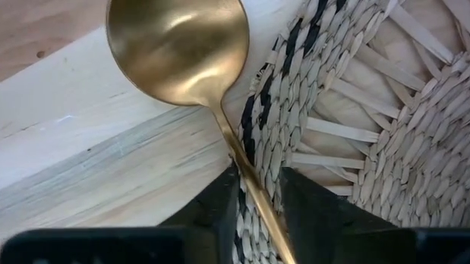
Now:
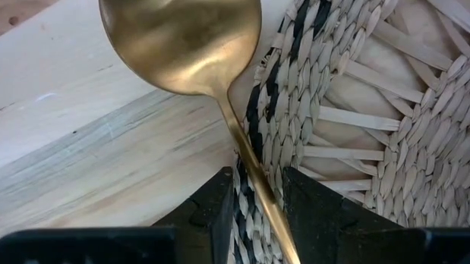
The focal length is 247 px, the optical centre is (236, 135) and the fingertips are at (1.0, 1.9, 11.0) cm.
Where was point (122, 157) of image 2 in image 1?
[130, 172]
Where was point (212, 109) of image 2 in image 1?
[211, 131]
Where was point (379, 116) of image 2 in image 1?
[360, 128]
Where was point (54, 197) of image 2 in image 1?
[68, 207]
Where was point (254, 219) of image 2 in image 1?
[244, 218]
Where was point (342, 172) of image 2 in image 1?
[326, 178]
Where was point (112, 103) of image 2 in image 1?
[123, 125]
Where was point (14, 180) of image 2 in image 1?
[32, 192]
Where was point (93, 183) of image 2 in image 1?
[104, 195]
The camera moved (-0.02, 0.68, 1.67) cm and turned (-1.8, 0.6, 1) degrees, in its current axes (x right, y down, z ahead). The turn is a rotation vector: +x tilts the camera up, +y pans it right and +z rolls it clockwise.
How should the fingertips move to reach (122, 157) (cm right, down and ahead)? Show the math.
In image 1: (130, 172)
Lens distortion: small
Corrected for the turn = (130, 172) rotated by (1.8, -0.6, -1) degrees = (128, 166)
Shift in y = 166 - 157 = 9 px, too small to triangulate
Depth by eye ≈ 10.7 cm
Right of the camera = (x - centre x) * depth / focal length = (122 - 236) * 10.7 / 247 = -4.9 cm
Down from the camera = (y - centre y) * depth / focal length = (157 - 135) * 10.7 / 247 = 1.0 cm
From the fingertips = (right, down, depth) - fingertips = (-4.9, 1.0, 10.7) - (1.0, 1.9, 11.0) = (-5.9, -0.9, -0.3) cm
Between the fingers? no
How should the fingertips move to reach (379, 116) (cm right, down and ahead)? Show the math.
In image 1: (360, 128)
Lens distortion: small
Corrected for the turn = (360, 128) rotated by (1.8, -0.6, -1) degrees = (357, 118)
Shift in x = 357 - 379 = -22 px
Pixels from centre = 357 - 236 = 121 px
Depth = (focal length * move right - pixels from centre * move ahead) / shift = (247 * (-0.02) - 121 * 1.67) / (-22) = (-4.94 - 202.07) / (-22) = -207.01 / (-22) = 9.4 cm
Right of the camera = (x - centre x) * depth / focal length = (379 - 236) * 9.4 / 247 = 5.4 cm
Down from the camera = (y - centre y) * depth / focal length = (116 - 135) * 9.4 / 247 = -0.7 cm
From the fingertips = (right, down, depth) - fingertips = (5.4, -0.7, 9.4) - (1.0, 1.9, 11.0) = (4.4, -2.6, -1.6) cm
Between the fingers? no
